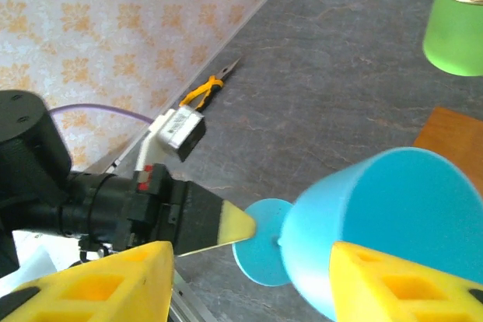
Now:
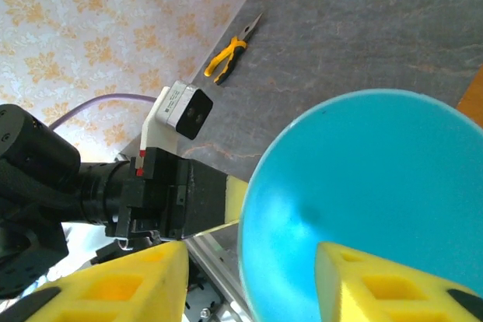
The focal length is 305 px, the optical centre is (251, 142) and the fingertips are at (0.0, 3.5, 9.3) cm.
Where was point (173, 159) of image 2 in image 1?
[168, 178]
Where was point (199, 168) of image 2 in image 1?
[197, 190]
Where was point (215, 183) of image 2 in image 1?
[211, 206]
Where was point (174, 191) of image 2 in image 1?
[167, 210]
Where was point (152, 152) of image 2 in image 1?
[160, 168]
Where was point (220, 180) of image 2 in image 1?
[216, 203]
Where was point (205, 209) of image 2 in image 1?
[200, 229]
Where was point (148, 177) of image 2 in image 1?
[153, 192]
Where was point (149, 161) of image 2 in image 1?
[156, 177]
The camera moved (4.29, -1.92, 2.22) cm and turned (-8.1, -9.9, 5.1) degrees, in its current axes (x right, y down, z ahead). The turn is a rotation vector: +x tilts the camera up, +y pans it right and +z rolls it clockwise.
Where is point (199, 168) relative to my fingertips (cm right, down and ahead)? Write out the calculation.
In image 1: (197, 190)
Lens distortion: small
With the camera's turn undone = (197, 190) rotated by (8.1, 9.9, -5.1) degrees = (253, 148)
Parallax in x = 253 - 199 = 54 px
Pixels from centre = 253 - 251 = 2 px
Depth = (focal length * move right - pixels from centre * move ahead) / parallax = (305 * 4.29 - 2 * 2.22) / 54 = (1308.45 - 4.44) / 54 = 1304.01 / 54 = 24.1 cm
Right of the camera = (x - centre x) * depth / focal length = (199 - 251) * 24.1 / 305 = -4.1 cm
Down from the camera = (y - centre y) * depth / focal length = (168 - 142) * 24.1 / 305 = 2.1 cm
From the fingertips = (right, down, depth) - fingertips = (-4.1, 2.1, 24.1) - (0.0, 3.5, 9.3) = (-4.1, -1.4, 14.8) cm
Between the fingers? no
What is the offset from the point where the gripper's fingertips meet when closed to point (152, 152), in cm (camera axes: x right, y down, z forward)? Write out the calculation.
In image 1: (160, 168)
Lens distortion: small
With the camera's turn undone = (160, 168) rotated by (8.1, 9.9, -5.1) degrees = (216, 130)
Parallax in x = 216 - 152 = 64 px
Pixels from centre = 216 - 251 = -35 px
Depth = (focal length * move right - pixels from centre * move ahead) / parallax = (305 * 4.29 - (-35) * 2.22) / 64 = (1308.45 - (-77.7)) / 64 = 1386.15 / 64 = 21.7 cm
Right of the camera = (x - centre x) * depth / focal length = (152 - 251) * 21.7 / 305 = -7.0 cm
Down from the camera = (y - centre y) * depth / focal length = (152 - 142) * 21.7 / 305 = 0.7 cm
From the fingertips = (right, down, depth) - fingertips = (-7.0, 0.7, 21.7) - (0.0, 3.5, 9.3) = (-7.0, -2.8, 12.4) cm
Between the fingers? no
